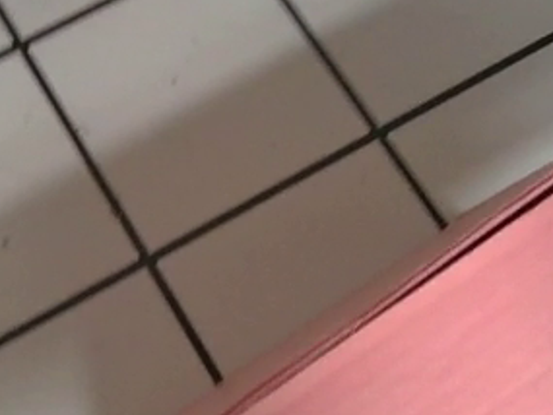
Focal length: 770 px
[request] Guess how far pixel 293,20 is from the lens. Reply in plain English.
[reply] I'd say 0.313 meters.
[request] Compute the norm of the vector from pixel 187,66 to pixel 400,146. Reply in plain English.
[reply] I get 0.086 meters.
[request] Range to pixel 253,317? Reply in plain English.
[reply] 0.272 meters.
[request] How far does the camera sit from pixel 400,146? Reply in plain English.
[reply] I'd estimate 0.303 meters.
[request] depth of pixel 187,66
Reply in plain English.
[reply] Looks like 0.300 meters.
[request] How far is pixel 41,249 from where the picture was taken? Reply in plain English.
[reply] It's 0.268 meters away.
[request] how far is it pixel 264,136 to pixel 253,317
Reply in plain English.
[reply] Just about 0.069 meters.
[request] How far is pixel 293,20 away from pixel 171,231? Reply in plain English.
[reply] It's about 0.099 meters.
